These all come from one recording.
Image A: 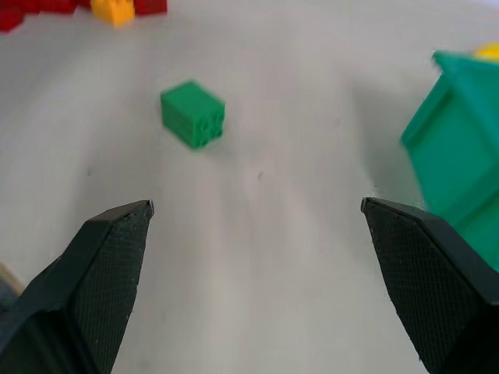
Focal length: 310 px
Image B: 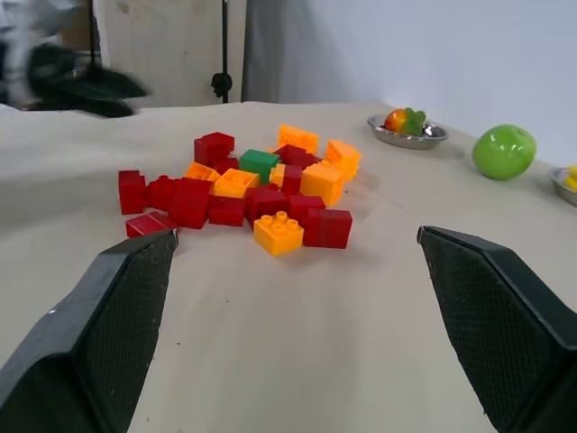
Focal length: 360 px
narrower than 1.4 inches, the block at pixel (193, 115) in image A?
no
